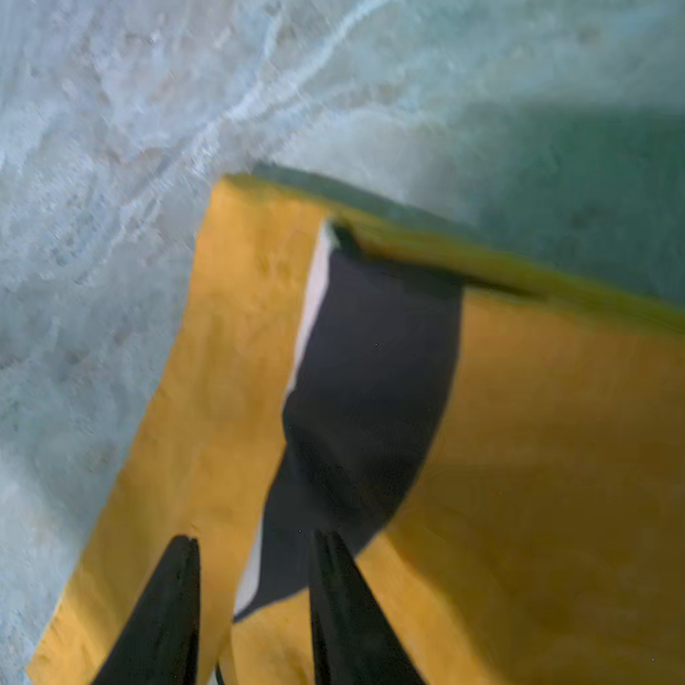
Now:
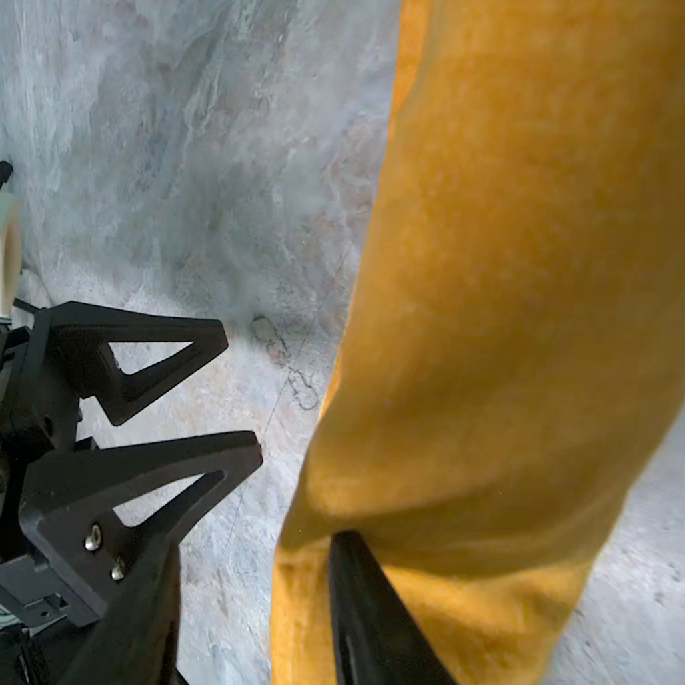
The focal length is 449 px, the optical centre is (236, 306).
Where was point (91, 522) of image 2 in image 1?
moved
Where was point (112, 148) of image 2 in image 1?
[39, 202]
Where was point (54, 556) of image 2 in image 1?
out of view
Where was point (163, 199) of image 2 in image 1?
[76, 283]
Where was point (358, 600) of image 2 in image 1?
on the gripper
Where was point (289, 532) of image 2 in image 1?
moved
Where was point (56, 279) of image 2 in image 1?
out of view
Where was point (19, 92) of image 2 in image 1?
out of view
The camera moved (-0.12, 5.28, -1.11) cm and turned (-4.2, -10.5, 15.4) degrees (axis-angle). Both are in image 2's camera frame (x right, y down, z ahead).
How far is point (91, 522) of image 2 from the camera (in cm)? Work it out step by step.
Match in image 1: it moved, so can't triangulate
Depth by eye ≈ 15.5 cm
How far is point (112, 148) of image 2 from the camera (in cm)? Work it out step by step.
Match in image 1: (39, 202)
Lens distortion: small, but non-square pixels can throw off triangulation
Depth by eye ≈ 34.2 cm
